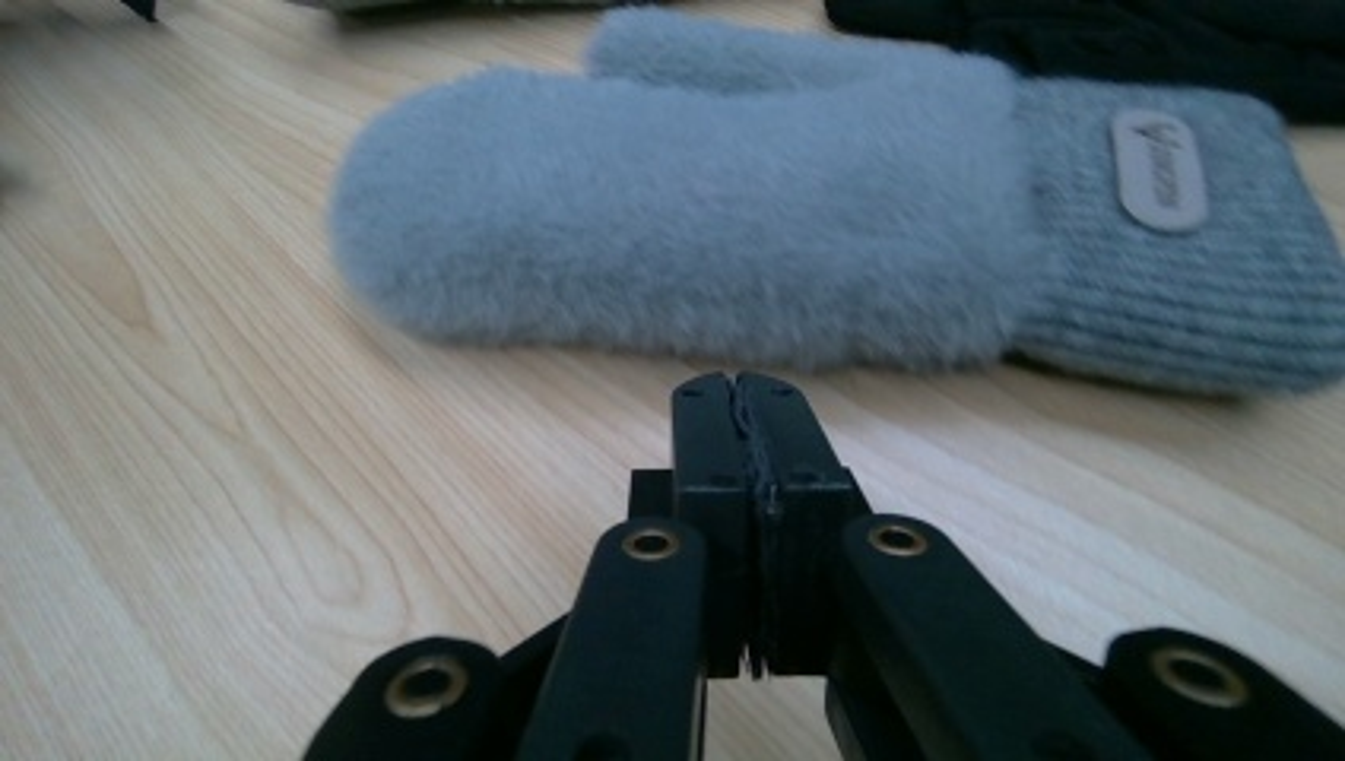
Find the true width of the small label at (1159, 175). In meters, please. roughly 0.017m
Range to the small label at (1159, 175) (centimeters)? Roughly 14.0cm from the viewpoint.
